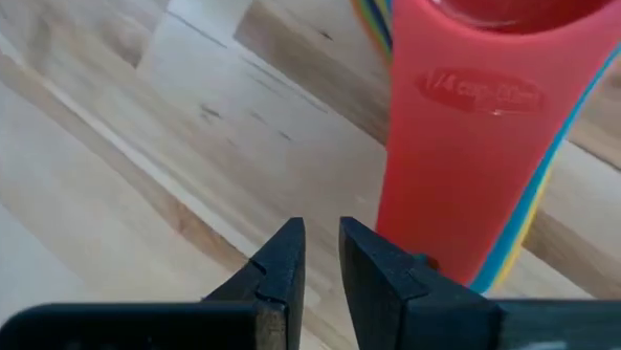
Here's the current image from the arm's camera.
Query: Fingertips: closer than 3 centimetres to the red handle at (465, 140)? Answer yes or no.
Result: No.
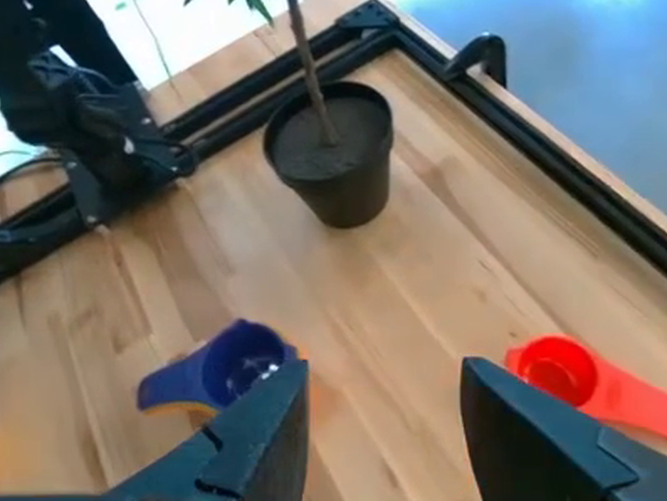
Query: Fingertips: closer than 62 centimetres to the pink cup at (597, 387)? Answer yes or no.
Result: Yes.
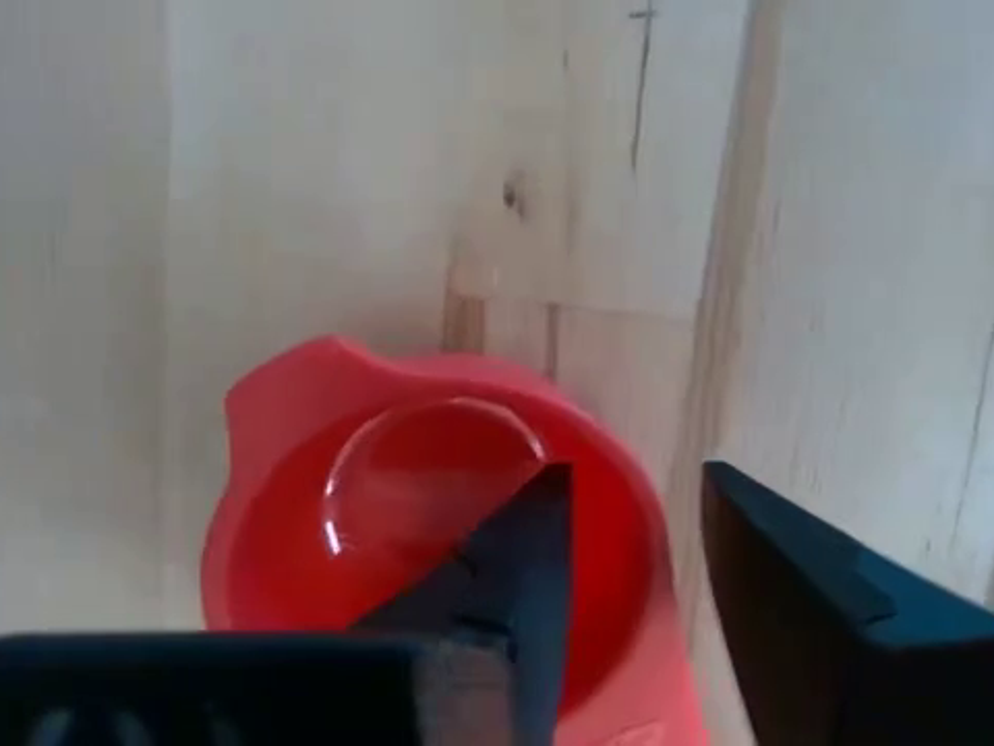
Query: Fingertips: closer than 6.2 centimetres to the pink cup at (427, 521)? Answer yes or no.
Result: Yes.
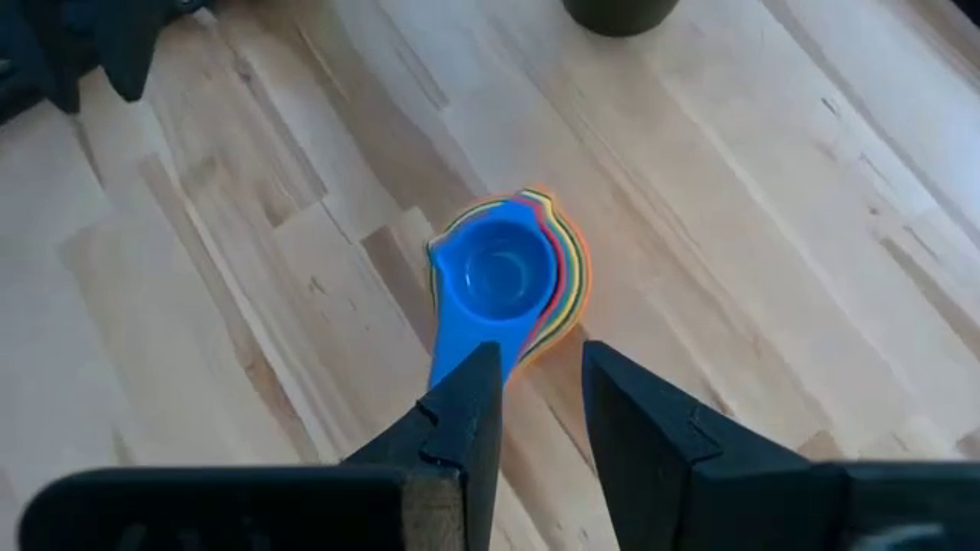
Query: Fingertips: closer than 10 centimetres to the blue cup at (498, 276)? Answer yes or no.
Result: No.
